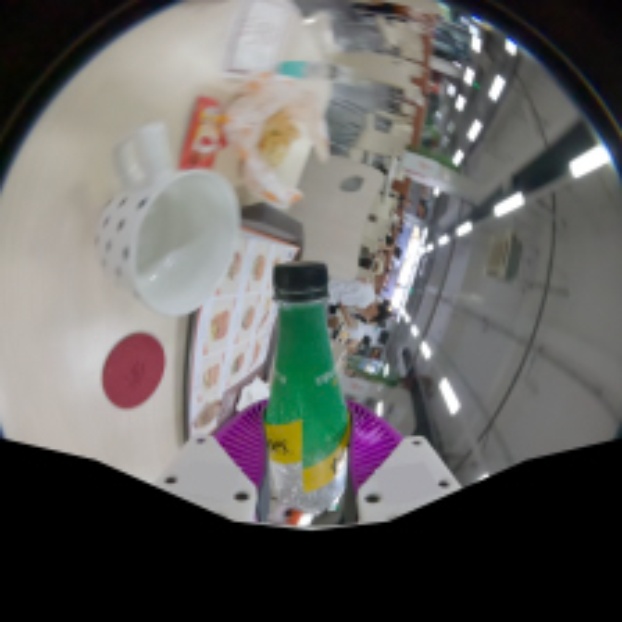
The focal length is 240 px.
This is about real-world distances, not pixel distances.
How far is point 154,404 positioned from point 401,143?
2.41 metres

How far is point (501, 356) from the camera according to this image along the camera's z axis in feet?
10.11

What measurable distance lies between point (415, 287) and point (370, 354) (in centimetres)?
257.2

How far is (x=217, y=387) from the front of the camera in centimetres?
36.3

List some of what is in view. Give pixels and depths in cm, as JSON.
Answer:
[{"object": "white cup", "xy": [181, 237], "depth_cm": 15.8}, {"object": "green bottle", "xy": [306, 390], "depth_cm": 10.2}]

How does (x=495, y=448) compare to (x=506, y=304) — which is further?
(x=506, y=304)

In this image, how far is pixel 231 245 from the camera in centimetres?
16.3

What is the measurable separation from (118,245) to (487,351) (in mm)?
4908

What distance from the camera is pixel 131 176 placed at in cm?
11.4

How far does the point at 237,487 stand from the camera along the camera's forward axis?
0.06m

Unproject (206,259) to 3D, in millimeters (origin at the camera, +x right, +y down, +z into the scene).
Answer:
(-77, -36, 162)

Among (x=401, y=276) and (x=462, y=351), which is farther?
(x=401, y=276)

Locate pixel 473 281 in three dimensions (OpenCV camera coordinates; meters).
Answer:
(3.784, -0.657, 4.767)

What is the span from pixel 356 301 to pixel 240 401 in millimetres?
2073

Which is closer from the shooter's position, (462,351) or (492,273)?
(492,273)

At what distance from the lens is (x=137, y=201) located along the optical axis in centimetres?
9.6

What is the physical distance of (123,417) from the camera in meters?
0.18

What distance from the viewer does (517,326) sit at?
9.132ft
